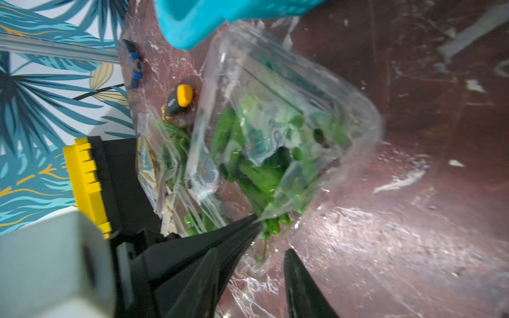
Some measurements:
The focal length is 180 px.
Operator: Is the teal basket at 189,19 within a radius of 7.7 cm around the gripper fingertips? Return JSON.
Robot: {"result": false}
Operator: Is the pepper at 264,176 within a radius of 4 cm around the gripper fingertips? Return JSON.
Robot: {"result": false}
